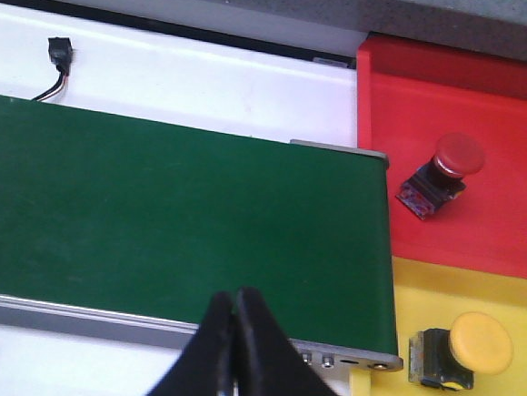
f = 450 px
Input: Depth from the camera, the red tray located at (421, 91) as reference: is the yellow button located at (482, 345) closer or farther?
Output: Closer.
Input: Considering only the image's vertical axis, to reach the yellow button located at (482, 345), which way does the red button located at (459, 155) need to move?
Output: Down.
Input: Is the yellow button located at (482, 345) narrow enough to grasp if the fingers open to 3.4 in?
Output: Yes.
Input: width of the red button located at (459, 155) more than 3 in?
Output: No.
